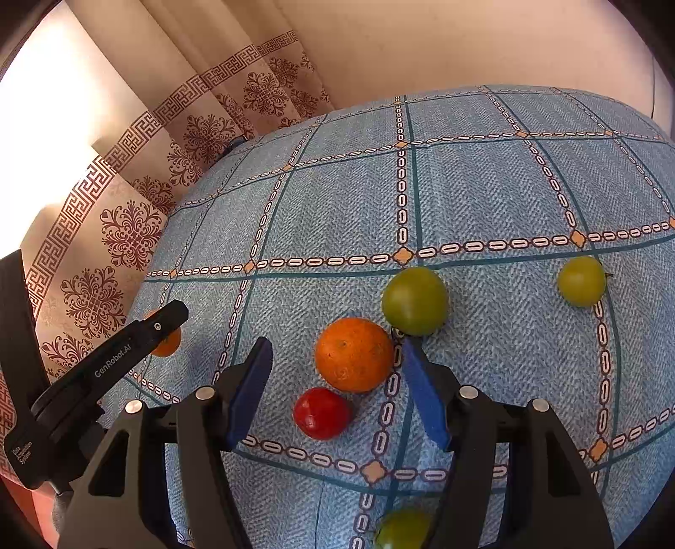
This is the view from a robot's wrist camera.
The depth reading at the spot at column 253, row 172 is 0.309 m.
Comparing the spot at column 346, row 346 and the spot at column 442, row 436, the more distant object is the spot at column 346, row 346.
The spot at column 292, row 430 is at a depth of 0.133 m.
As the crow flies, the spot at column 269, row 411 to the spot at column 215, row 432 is 0.090 m.
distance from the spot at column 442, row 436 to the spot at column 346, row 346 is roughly 0.064 m
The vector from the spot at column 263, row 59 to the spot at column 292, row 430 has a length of 0.729 m.
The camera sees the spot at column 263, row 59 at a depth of 0.460 m.
